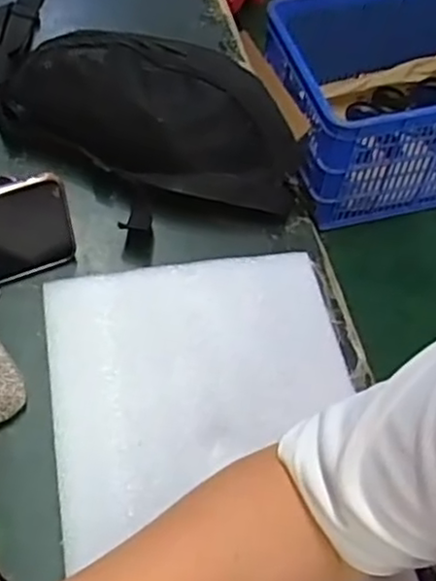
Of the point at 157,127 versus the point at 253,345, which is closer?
the point at 253,345

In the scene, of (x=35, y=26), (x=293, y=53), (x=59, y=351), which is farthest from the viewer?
(x=293, y=53)

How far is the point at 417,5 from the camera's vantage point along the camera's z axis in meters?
1.537

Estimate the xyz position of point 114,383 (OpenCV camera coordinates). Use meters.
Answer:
(-0.077, 0.068, 0.497)

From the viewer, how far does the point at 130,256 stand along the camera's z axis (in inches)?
23.02

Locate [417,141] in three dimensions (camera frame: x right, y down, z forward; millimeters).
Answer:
(391, -293, 1370)

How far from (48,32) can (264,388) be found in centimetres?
47.2

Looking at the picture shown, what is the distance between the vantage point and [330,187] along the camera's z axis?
141.2 centimetres

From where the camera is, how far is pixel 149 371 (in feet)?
1.655

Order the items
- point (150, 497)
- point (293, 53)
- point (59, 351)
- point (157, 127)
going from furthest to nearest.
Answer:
point (293, 53) > point (157, 127) > point (59, 351) > point (150, 497)

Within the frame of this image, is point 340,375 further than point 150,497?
Yes

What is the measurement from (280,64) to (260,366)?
1.092 m

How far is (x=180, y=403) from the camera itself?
494 mm

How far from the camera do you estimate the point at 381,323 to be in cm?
148.9

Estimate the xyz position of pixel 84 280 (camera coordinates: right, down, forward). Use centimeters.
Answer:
(-10.8, -0.8, 54.5)

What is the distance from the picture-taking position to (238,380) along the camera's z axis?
509 mm

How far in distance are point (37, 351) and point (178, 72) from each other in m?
0.269

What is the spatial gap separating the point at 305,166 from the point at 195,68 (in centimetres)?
85.3

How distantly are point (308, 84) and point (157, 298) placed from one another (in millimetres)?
931

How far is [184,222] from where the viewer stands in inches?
24.05

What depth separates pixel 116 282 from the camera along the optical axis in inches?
21.40

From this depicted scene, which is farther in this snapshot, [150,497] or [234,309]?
[234,309]

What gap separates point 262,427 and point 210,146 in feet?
0.802
